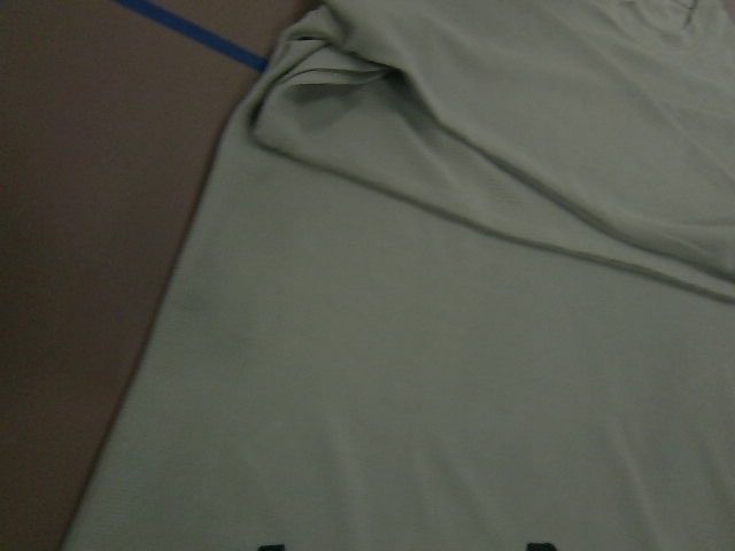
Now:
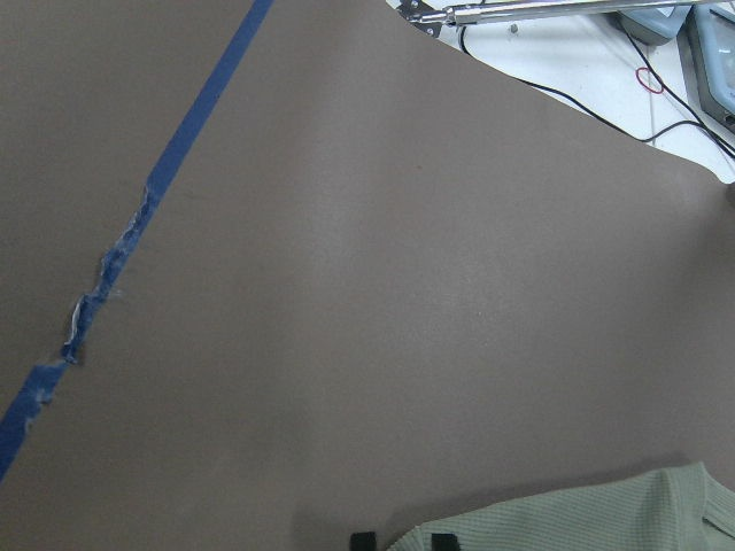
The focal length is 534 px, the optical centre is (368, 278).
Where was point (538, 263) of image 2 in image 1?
out of view
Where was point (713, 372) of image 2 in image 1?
out of view
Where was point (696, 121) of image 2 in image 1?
out of view
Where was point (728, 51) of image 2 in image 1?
out of view
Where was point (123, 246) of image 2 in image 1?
out of view
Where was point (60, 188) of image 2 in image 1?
out of view
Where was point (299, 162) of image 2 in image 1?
out of view
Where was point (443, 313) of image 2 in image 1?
out of view
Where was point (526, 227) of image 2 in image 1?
out of view
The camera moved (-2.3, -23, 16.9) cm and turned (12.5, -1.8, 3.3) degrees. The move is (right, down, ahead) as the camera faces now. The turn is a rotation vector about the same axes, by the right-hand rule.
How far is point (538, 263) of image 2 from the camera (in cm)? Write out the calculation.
Same point in image 1: out of view, so can't triangulate
Depth ≈ 30.9 cm
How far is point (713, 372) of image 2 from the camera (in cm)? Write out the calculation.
Same point in image 1: out of view, so can't triangulate
Depth ≈ 32.1 cm
